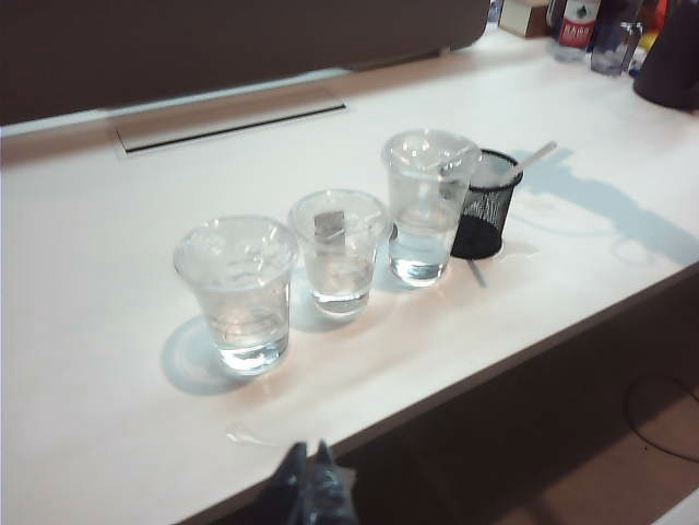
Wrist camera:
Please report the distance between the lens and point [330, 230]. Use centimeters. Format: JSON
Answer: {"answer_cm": 44.6}
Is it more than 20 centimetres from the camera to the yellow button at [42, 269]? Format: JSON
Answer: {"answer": null}
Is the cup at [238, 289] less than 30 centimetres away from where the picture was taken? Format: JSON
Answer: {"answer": false}
